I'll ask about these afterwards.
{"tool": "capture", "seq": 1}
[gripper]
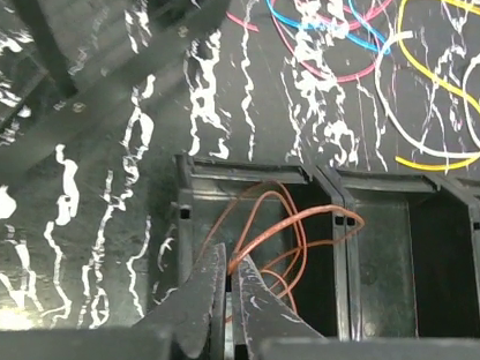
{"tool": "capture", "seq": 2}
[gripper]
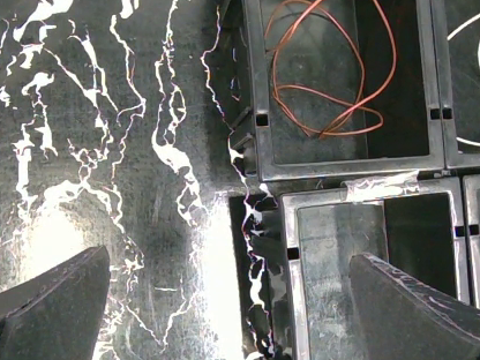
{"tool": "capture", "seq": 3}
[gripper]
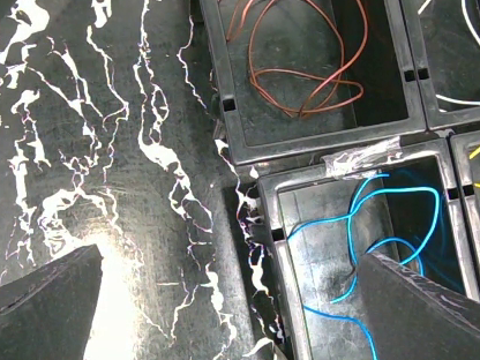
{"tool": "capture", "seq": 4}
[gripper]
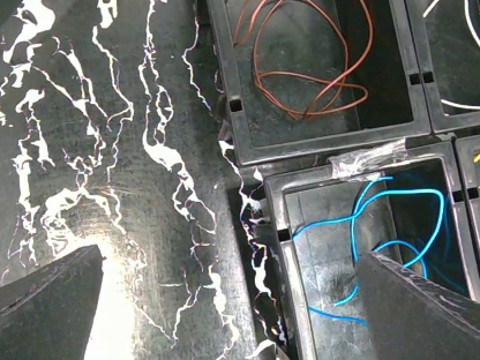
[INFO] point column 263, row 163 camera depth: 10.1 inches
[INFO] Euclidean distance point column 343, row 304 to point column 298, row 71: 7.0 inches
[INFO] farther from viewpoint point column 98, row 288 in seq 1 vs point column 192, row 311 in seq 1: point column 98, row 288 in seq 1
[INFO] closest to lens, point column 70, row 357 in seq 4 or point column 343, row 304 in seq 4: point column 70, row 357 in seq 4
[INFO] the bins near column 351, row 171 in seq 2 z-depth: 10.4 inches
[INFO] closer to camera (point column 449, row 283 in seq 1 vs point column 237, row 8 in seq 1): point column 449, row 283 in seq 1
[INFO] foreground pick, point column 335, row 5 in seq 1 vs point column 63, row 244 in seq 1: point column 63, row 244 in seq 1
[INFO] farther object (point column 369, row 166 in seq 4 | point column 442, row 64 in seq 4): point column 442, row 64 in seq 4
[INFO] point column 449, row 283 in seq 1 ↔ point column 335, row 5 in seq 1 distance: 11.5 inches
